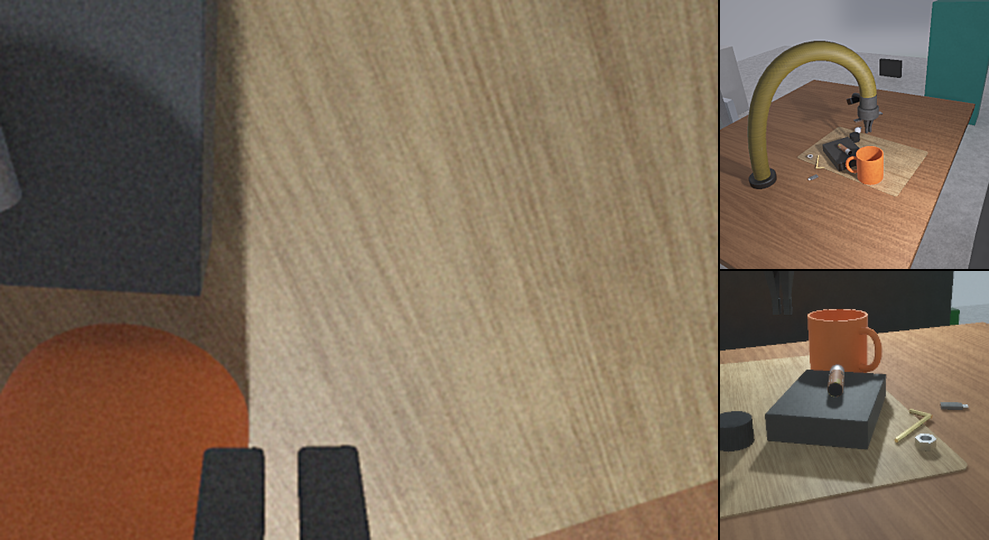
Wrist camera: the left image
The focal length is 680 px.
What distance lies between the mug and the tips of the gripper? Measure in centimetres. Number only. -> 8.5
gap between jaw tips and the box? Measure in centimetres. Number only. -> 10.6
